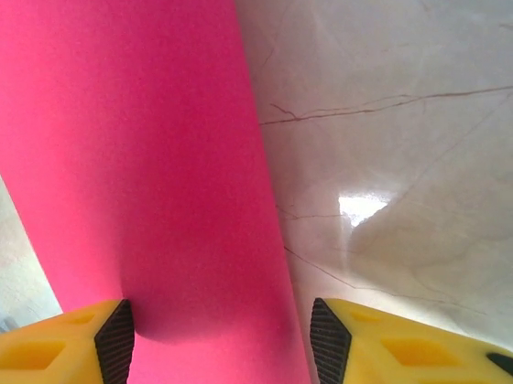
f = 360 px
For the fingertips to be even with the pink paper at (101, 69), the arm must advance 1.1 centimetres.
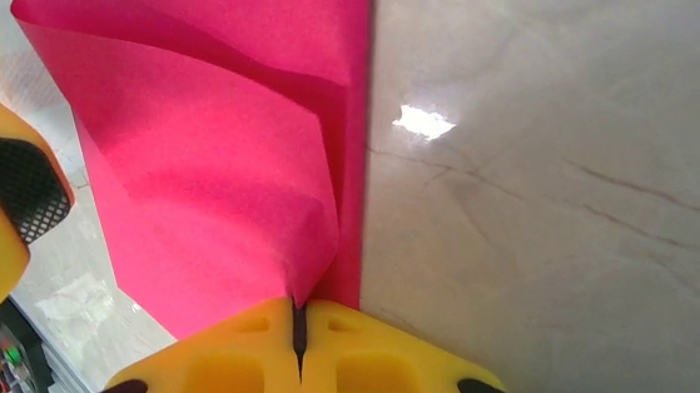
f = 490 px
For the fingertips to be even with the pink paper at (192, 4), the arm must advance 1.4 centimetres.
